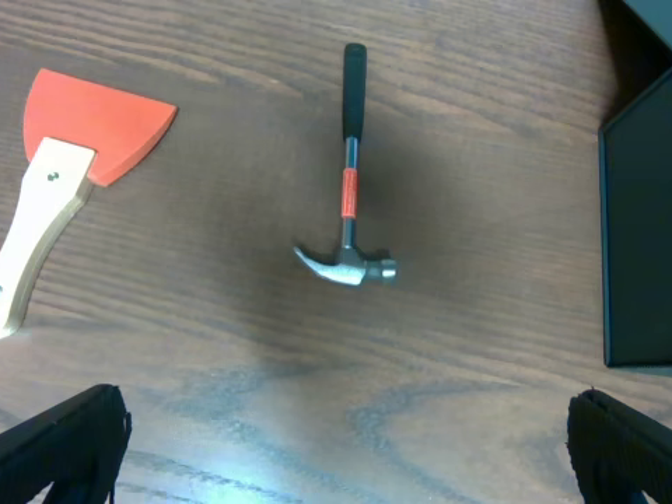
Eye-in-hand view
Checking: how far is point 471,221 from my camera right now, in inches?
I'd say 12.4 inches.
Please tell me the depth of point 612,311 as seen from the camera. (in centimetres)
About 29.6 centimetres.
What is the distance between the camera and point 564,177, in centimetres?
32.8 centimetres.
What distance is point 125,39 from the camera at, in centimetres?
Maybe 33.8 centimetres.
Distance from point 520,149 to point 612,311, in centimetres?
About 13.1 centimetres apart.
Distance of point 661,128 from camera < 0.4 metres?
Yep
